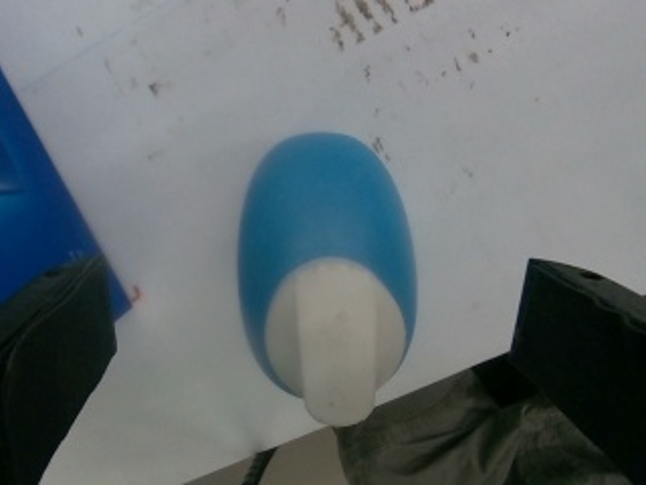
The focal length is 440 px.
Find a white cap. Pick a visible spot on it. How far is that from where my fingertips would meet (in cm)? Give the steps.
Where the fingertips would meet: at (304, 272), depth ≈ 11.4 cm
White cap: at (332, 342), depth ≈ 9.3 cm
Forward = object depth - fingertip depth = 9.3 - 11.4 = -2.1 cm
Right of the fingertips ≈ 0.4 cm
Down from the fingertips ≈ 1.4 cm
Distance = √(forward² + right² + down²) = √((-2.1)² + 0.4² + 1.4²) = 2.6 cm
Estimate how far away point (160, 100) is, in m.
0.277
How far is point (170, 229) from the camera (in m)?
0.292
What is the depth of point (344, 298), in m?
0.096
